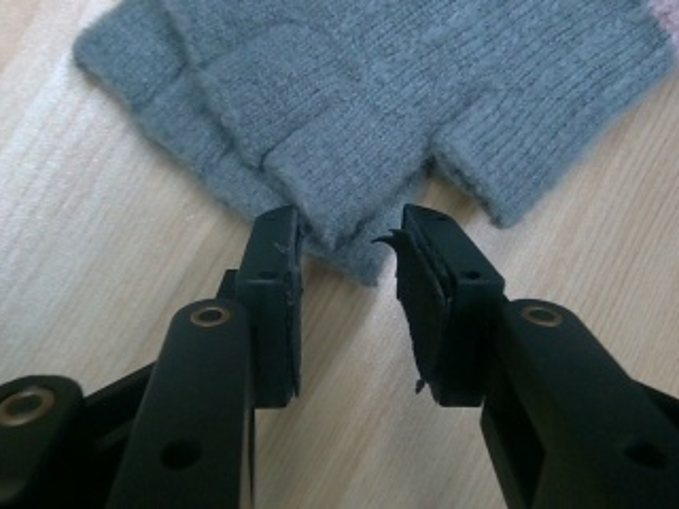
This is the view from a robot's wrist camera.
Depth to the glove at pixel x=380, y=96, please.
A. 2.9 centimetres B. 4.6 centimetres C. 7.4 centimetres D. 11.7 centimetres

D.

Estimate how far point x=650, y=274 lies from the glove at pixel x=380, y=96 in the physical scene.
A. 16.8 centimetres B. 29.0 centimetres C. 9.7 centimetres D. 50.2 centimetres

C.

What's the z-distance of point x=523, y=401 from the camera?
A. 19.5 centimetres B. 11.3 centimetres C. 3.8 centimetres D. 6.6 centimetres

D.

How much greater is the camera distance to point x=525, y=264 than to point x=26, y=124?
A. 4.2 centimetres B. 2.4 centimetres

B.

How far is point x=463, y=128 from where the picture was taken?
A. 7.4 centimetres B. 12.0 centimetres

B.

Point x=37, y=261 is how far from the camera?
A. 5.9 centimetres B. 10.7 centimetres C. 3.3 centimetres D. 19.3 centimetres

B.

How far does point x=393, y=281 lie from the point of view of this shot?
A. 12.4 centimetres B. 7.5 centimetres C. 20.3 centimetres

A.

